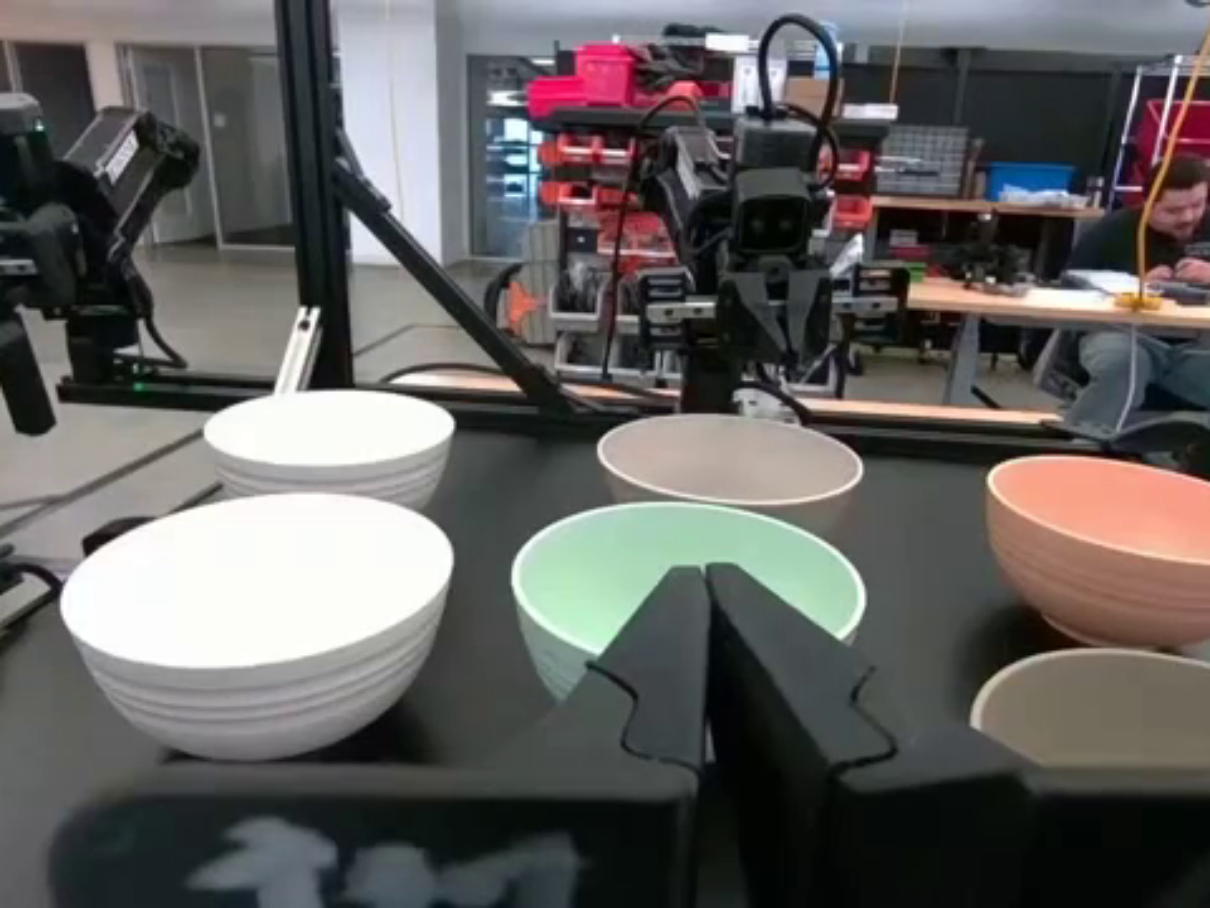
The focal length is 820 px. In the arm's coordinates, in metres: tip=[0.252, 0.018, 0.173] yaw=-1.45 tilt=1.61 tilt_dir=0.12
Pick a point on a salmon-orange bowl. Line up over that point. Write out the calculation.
Salmon-orange bowl: at (1112, 568)
Where the gripper would land: below the picture
Gap right in the picture ≈ 0.237 m
Gap up in the picture ≈ 0.267 m
Picture right, in the arm's axes = (cos(yaw), sin(yaw)) = (cos(-1.45), sin(-1.45)) = (0.121, -0.993)
Picture up, in the arm's axes = (-sin(yaw), cos(yaw)) = (0.993, 0.121)
Move = gap right × picture right + gap up × picture up = 0.237 × (0.121, -0.993) + 0.267 × (0.993, 0.121) = (0.294, -0.203) m
New position = tip + move = (0.252, 0.018) + (0.294, -0.203) = (0.546, -0.185) m
Length of the move = √(0.294² + (-0.203)²) = 0.357 m
Already lined up (within 0.02 m)? 0.357 ≥ 0.02, so no
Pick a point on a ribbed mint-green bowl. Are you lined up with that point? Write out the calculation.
Ribbed mint-green bowl: at (593, 563)
Where the gripper would land: below the picture
Gap right in the picture ≈ -0.020 m
Gap up in the picture ≈ 0.260 m
Picture right, in the arm's axes = (cos(yaw), sin(yaw)) = (cos(-1.45), sin(-1.45)) = (0.121, -0.993)
Picture up, in the arm's axes = (-sin(yaw), cos(yaw)) = (0.993, 0.121)
Move = gap right × picture right + gap up × picture up = -0.020 × (0.121, -0.993) + 0.260 × (0.993, 0.121) = (0.256, 0.051) m
New position = tip + move = (0.252, 0.018) + (0.256, 0.051) = (0.508, 0.069) m
Length of the move = √(0.256² + 0.051²) = 0.261 m
Lined up (within 0.02 m)? 0.261 ≥ 0.02, so no
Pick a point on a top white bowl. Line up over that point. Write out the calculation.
Top white bowl: at (255, 591)
Where the gripper would land: below the picture
Gap right in the picture ≈ -0.183 m
Gap up in the picture ≈ 0.258 m
Picture right, in the arm's axes = (cos(yaw), sin(yaw)) = (cos(-1.45), sin(-1.45)) = (0.121, -0.993)
Picture up, in the arm's axes = (-sin(yaw), cos(yaw)) = (0.993, 0.121)
Move = gap right × picture right + gap up × picture up = -0.183 × (0.121, -0.993) + 0.258 × (0.993, 0.121) = (0.234, 0.213) m
New position = tip + move = (0.252, 0.018) + (0.234, 0.213) = (0.486, 0.231) m
Length of the move = √(0.234² + 0.213²) = 0.316 m
Already lined up (within 0.02 m)? 0.316 ≥ 0.02, so no
